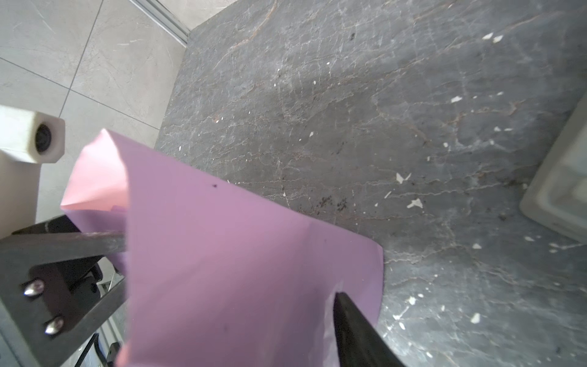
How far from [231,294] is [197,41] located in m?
0.64

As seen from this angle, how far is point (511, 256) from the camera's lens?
0.14m

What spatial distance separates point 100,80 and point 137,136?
0.472 feet

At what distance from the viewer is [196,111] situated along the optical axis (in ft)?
1.48

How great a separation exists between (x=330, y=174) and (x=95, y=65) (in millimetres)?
637

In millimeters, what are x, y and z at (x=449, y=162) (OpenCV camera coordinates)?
(138, -16, 168)

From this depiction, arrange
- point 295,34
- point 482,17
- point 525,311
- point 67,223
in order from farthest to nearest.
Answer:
point 295,34 > point 482,17 > point 67,223 > point 525,311

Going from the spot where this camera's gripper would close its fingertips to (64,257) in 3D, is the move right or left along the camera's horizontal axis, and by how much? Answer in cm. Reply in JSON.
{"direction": "left", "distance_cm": 11.3}

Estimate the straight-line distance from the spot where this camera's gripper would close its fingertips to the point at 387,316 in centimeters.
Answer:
12.7

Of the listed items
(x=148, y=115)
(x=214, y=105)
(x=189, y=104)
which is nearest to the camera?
(x=214, y=105)

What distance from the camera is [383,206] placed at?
190mm

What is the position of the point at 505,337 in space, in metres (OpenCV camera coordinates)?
(0.143, 0.092, 0.131)

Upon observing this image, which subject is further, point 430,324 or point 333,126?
point 333,126

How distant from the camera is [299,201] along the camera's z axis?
9.61 inches

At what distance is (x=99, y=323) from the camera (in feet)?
0.38

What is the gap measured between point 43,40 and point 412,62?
70.0 cm

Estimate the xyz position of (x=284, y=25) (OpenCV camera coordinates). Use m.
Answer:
(0.005, -0.243, 0.337)

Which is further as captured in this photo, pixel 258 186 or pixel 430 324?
pixel 258 186

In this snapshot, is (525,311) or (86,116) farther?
(86,116)

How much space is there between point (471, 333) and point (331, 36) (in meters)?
0.31

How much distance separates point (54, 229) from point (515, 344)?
310 mm

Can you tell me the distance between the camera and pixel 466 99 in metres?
0.17

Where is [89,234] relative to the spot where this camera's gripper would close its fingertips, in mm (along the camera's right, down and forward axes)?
(-108, -24, 23)

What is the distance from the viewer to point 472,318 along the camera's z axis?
141 millimetres

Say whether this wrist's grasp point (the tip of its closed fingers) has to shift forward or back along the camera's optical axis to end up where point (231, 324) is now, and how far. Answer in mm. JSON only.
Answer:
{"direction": "back", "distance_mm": 34}

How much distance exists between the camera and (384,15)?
23.3 centimetres

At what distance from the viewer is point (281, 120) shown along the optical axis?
0.29 meters
